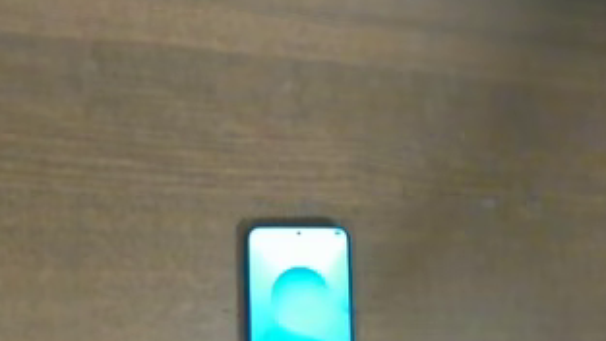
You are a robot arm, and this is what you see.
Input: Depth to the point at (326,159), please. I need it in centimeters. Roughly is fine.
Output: 47cm
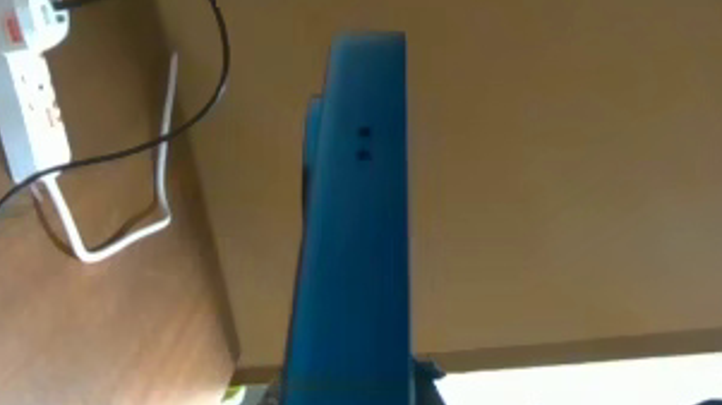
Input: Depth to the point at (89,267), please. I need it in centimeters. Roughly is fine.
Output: 72cm
